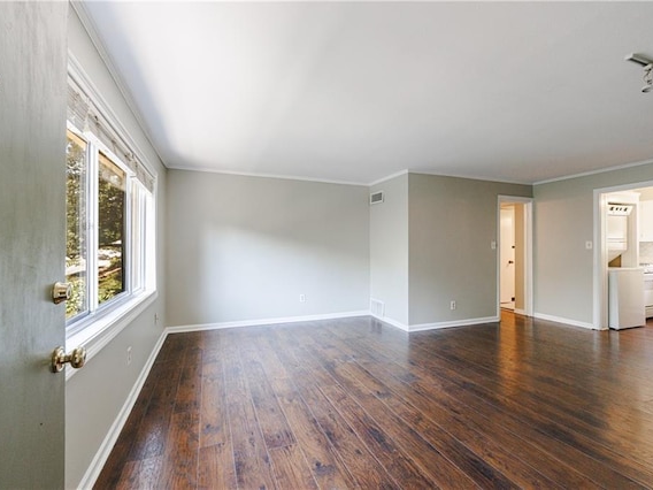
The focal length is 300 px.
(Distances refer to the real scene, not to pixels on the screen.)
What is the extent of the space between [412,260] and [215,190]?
9.96 ft

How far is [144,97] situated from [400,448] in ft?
9.77

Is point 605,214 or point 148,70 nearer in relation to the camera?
point 148,70

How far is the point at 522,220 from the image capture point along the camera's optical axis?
552 centimetres

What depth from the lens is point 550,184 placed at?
5.12 meters

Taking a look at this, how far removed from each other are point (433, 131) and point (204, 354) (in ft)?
11.0

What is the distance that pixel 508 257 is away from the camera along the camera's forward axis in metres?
6.53

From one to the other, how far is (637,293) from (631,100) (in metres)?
3.86

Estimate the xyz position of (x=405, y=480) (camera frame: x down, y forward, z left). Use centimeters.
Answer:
(122, 158, -41)

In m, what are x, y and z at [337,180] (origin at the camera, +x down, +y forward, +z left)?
(-1.08, 5.02, -0.17)

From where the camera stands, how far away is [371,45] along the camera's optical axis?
1.69 metres

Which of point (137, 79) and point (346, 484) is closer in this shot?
point (346, 484)

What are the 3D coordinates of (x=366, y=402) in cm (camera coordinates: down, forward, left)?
(122, 236, -30)

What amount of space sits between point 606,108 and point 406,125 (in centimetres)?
155

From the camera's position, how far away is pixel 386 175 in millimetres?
4721

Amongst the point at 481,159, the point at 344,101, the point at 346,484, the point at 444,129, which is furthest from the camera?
the point at 481,159

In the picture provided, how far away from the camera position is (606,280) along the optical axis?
4598mm

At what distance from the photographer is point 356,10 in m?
1.45

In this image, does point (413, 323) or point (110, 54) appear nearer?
point (110, 54)

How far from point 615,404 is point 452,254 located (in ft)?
8.33

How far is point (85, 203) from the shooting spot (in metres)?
1.74

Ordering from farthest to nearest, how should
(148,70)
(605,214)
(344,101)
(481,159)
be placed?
(605,214) > (481,159) > (344,101) > (148,70)

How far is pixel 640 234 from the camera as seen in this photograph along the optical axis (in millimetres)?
5588
